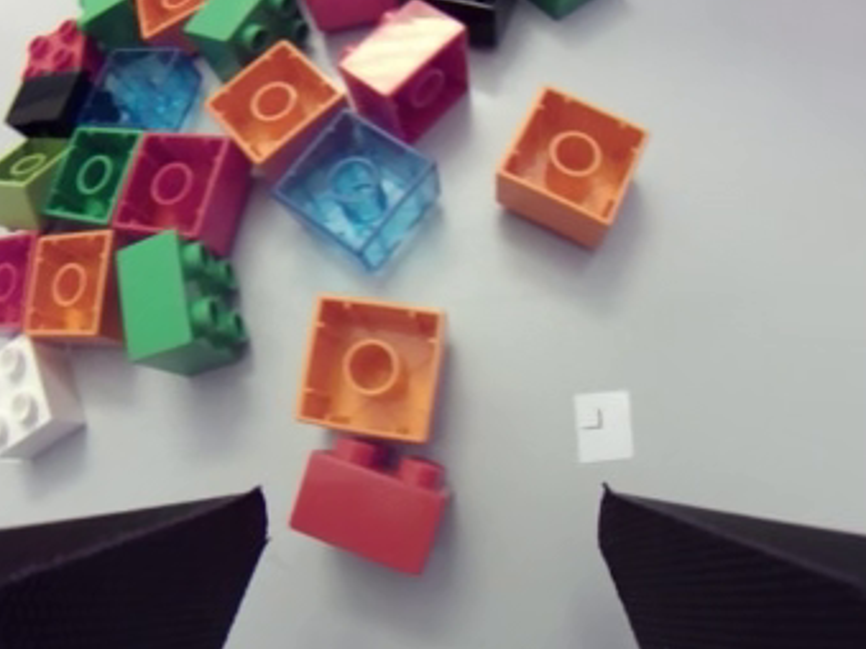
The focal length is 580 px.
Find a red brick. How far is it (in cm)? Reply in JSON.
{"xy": [371, 502], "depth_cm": 12.2}
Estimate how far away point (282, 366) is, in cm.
16.1
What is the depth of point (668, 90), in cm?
16.3
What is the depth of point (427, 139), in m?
0.167
